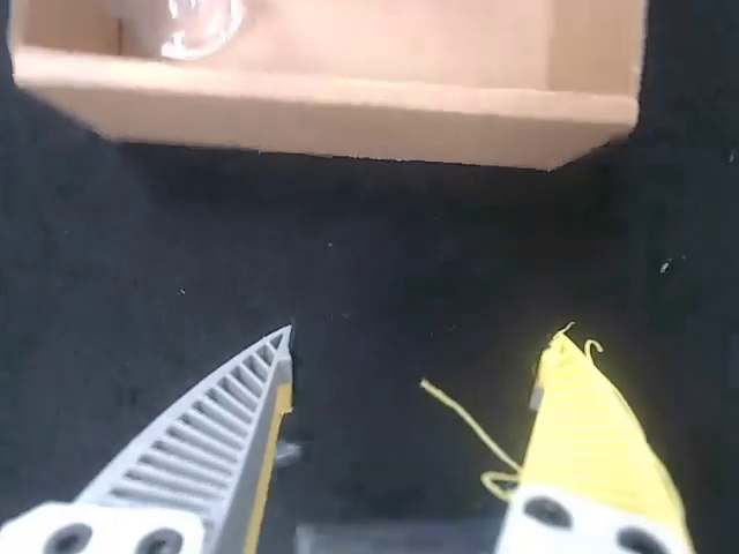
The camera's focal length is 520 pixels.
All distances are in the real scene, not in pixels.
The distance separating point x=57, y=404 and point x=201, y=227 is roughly 7.6 centimeters.
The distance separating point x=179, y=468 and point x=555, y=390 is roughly 7.7 centimeters.
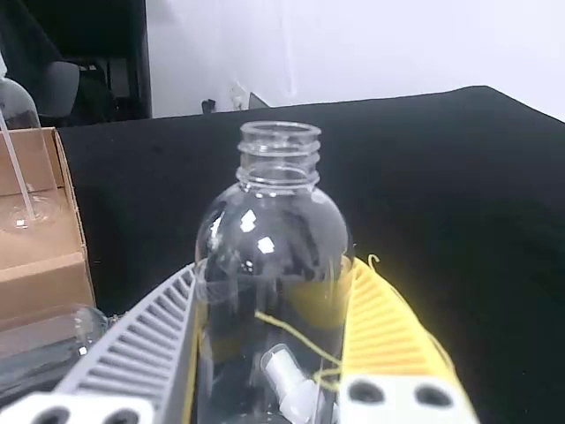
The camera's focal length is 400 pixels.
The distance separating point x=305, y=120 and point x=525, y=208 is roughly 26.4 centimeters.
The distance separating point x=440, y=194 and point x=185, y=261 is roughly 26.2 centimeters.
